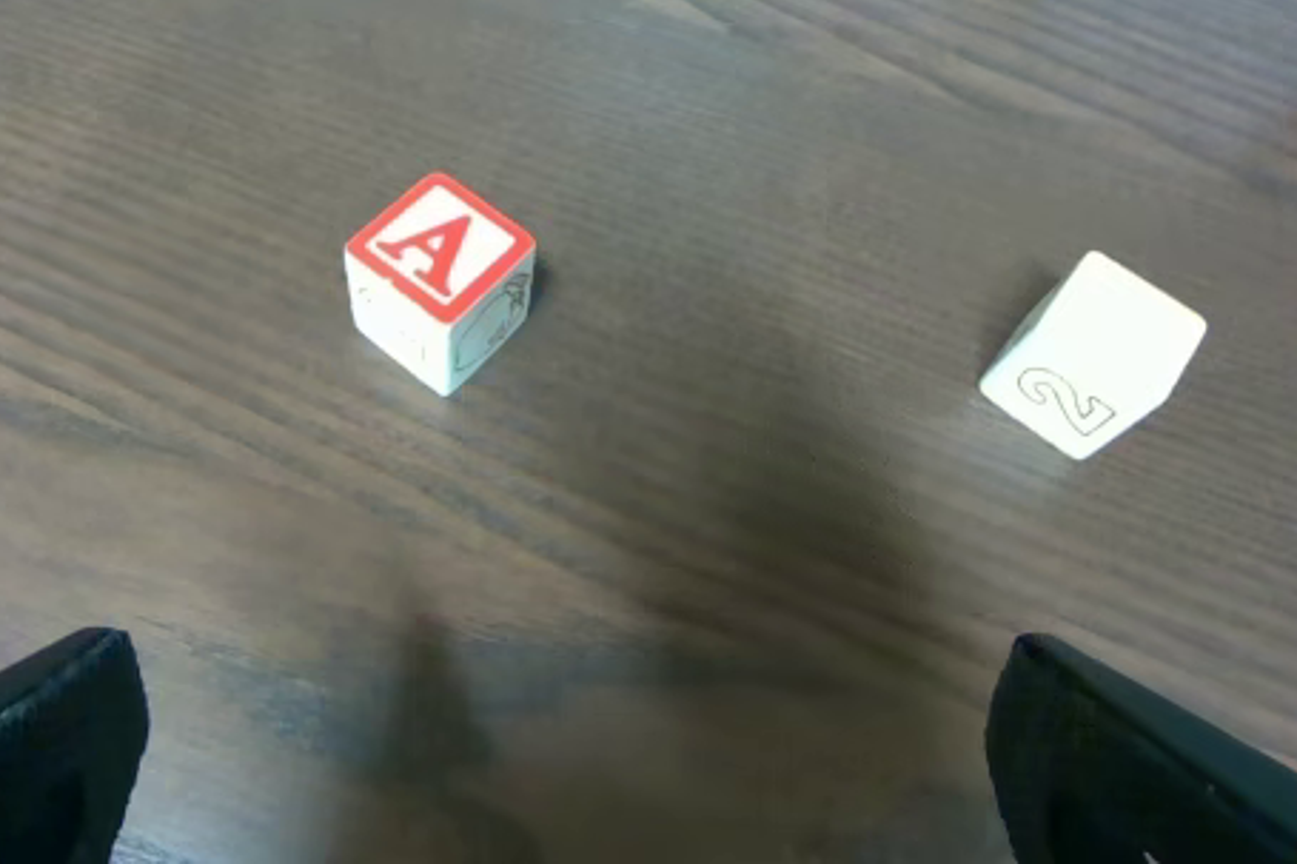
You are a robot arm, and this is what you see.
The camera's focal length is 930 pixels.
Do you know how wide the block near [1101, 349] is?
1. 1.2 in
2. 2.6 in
1
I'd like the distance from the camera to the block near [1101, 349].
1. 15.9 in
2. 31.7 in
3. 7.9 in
3
